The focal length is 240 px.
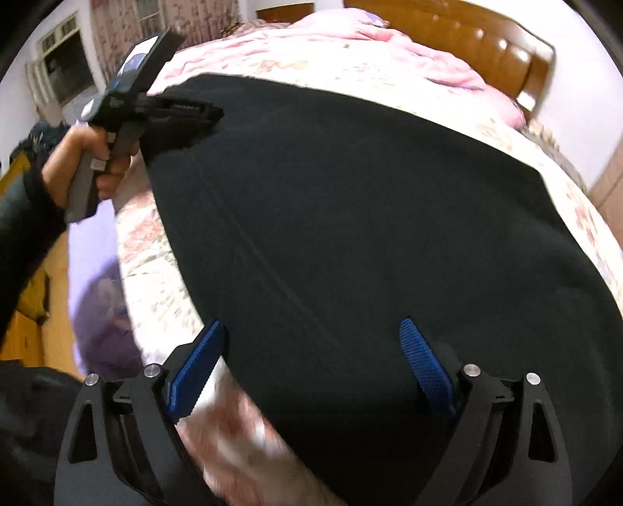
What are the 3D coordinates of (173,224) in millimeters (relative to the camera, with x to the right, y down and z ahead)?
(-110, -27, 164)

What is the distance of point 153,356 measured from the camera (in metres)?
0.12

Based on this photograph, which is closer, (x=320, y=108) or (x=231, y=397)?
(x=231, y=397)

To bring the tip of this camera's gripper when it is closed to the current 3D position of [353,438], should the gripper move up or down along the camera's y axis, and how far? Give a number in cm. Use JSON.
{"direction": "down", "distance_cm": 5.1}

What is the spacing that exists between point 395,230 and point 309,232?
5.3 centimetres

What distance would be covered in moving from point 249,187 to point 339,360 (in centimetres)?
13.3

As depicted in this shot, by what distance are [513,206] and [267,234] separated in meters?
0.20

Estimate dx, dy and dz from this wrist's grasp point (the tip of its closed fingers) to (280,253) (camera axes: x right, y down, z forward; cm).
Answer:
(-2.0, -3.9, 0.9)

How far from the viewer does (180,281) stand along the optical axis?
0.15 m

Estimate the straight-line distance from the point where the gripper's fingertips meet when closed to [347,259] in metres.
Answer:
0.04

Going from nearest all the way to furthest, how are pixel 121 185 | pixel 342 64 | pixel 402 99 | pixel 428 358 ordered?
pixel 428 358 < pixel 121 185 < pixel 402 99 < pixel 342 64

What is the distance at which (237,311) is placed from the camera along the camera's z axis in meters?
0.12

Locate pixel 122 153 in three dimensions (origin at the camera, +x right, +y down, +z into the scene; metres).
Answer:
(-0.204, -0.111, 0.175)

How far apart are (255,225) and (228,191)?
0.04 meters

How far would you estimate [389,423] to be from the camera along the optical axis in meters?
0.09

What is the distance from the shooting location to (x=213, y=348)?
98 mm

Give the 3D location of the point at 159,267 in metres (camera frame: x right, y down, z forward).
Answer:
(-0.116, 0.007, 0.153)

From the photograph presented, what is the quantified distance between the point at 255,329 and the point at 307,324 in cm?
2.7

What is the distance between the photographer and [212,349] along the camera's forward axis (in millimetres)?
97

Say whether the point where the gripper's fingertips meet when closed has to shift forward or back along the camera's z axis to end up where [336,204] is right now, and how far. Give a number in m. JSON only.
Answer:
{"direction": "forward", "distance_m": 0.026}

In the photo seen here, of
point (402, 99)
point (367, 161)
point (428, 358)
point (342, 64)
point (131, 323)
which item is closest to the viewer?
point (428, 358)

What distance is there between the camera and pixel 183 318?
0.13 metres

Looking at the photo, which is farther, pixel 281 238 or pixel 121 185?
pixel 121 185

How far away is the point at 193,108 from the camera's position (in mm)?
188

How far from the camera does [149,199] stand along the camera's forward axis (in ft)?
0.63

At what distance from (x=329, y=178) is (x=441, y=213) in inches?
3.33
